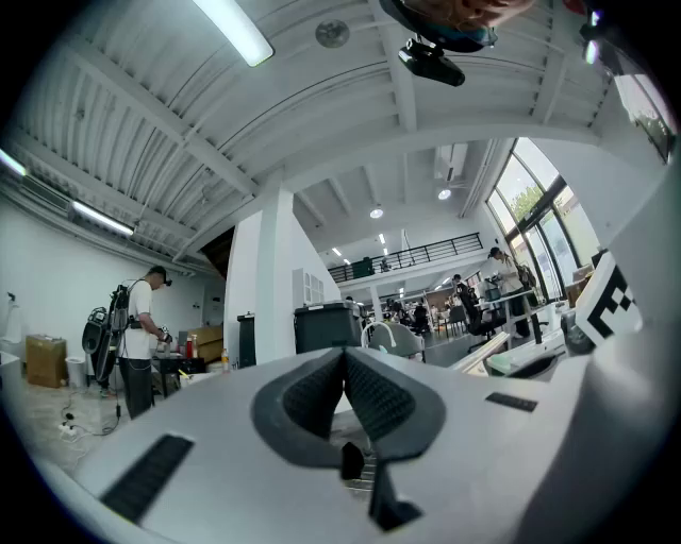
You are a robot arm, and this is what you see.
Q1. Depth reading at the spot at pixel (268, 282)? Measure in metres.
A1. Estimated at 1.18m.

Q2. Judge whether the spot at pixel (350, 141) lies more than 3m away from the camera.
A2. Nope.

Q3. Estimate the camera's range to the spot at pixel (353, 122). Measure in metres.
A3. Maybe 1.23m.

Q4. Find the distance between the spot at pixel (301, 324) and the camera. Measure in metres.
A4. I'd estimate 1.32m.

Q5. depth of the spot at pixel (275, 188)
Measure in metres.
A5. 1.53m, roughly.

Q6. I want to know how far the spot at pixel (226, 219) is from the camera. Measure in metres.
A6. The depth is 1.93m.

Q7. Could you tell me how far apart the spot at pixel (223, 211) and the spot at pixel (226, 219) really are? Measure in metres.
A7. Approximately 0.11m.

